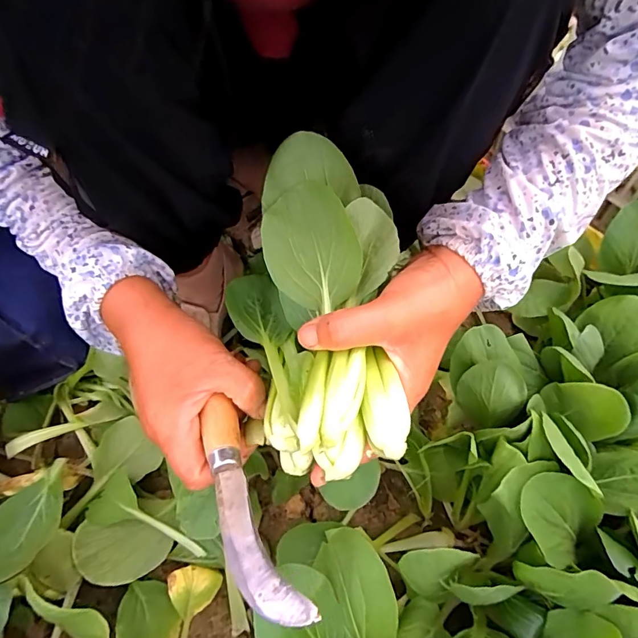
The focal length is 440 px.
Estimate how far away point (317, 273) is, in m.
0.23
